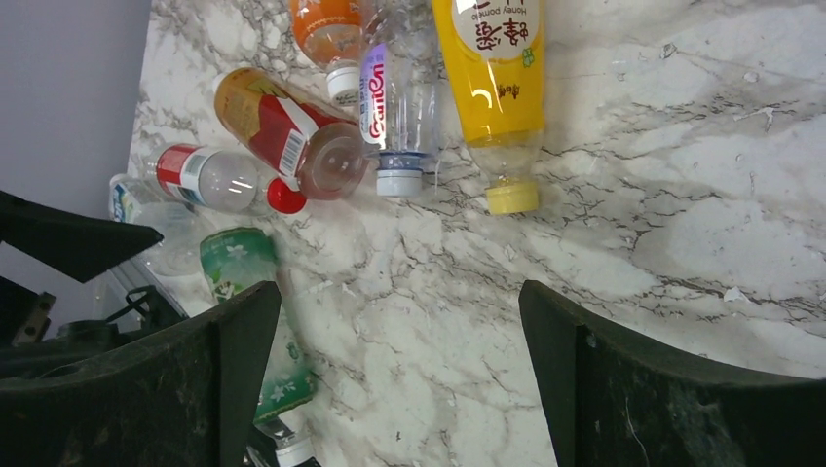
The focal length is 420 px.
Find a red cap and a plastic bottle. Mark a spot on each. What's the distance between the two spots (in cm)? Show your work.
Red cap: at (287, 201), depth ≈ 35.8 cm
Plastic bottle: at (399, 62), depth ≈ 27.4 cm
Gap across the image ≈ 12.9 cm
Depth gap = 35.8 - 27.4 = 8.4 cm
Distance = √(gap across the image² + depth gap²) = √(12.9² + 8.4²) = 15.4 cm
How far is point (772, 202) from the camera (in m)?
0.20
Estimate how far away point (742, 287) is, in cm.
21.1
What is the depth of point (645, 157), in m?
0.23
